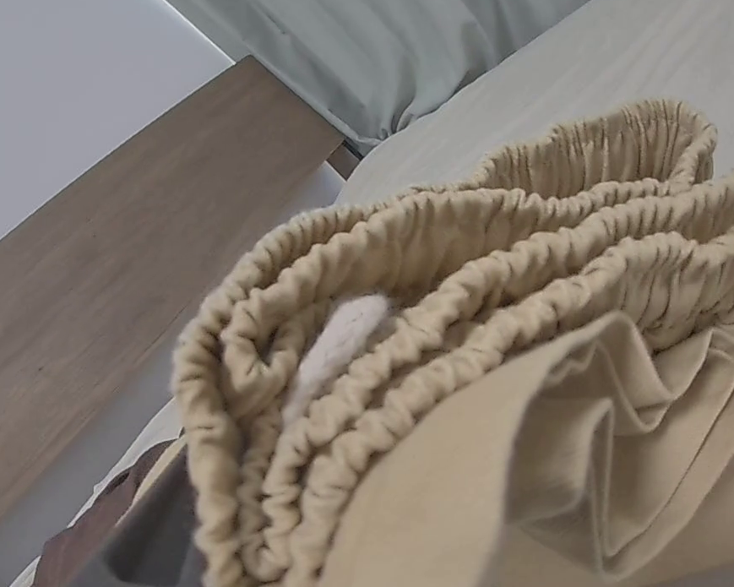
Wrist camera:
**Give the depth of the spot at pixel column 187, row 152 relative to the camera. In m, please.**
0.968

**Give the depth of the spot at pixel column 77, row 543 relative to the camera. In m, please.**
0.375

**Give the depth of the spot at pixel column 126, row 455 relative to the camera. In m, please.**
0.721

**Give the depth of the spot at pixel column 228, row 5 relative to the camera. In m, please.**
1.017

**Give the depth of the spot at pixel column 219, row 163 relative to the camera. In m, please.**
1.008

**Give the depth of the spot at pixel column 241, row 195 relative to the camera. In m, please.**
1.024

